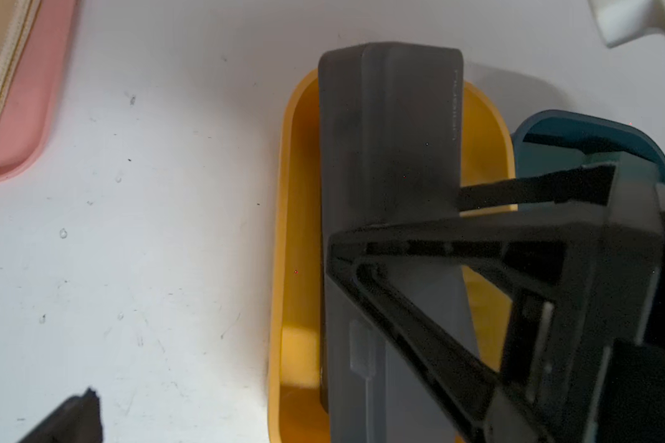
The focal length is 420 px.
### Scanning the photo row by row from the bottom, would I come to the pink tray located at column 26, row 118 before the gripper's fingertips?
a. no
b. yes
a.

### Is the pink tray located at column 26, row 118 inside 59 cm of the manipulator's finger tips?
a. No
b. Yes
b.

